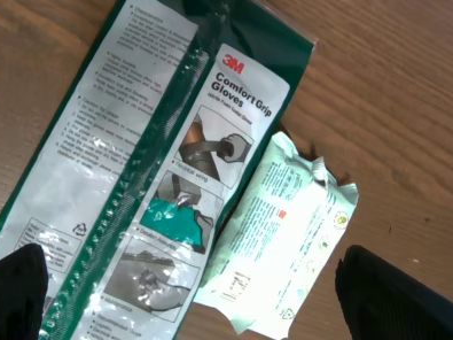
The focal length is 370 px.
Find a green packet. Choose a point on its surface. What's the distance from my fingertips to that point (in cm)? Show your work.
Where the fingertips would meet: pixel (185, 265), depth ≈ 9.5 cm
Green packet: pixel (145, 160), depth ≈ 23.9 cm
Ahead = object depth - fingertip depth = 23.9 - 9.5 = 14.4 cm
Right of the fingertips ≈ -2.7 cm
Down from the fingertips ≈ -1.7 cm
Distance = sqrt(ahead^2 + right^2 + down^2) = sqrt(14.4^2 + (-2.7)^2 + (-1.7)^2) = 14.7 cm
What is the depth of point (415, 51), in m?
0.311
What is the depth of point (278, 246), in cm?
25.5
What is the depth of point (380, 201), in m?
0.303
